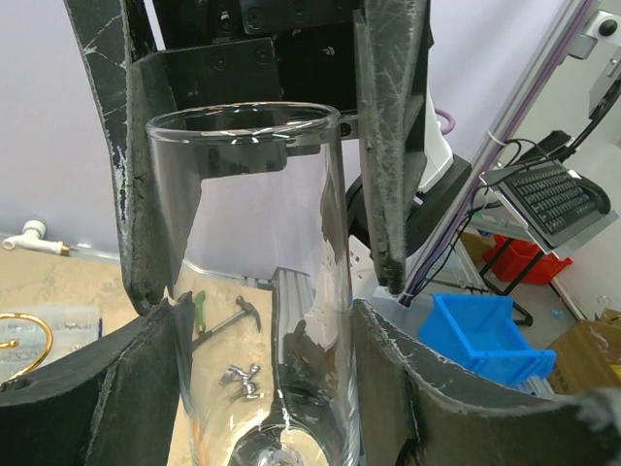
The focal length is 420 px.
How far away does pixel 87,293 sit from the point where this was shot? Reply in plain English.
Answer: Maybe 28.4 inches.
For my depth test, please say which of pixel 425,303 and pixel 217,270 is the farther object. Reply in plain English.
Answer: That's pixel 425,303.
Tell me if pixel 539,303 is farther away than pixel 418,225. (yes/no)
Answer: yes
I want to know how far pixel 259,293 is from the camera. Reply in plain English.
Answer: 3.8 inches.
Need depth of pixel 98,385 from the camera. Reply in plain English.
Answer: Its depth is about 2.9 inches.
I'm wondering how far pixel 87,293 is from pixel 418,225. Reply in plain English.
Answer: Around 23.3 inches, point to point.
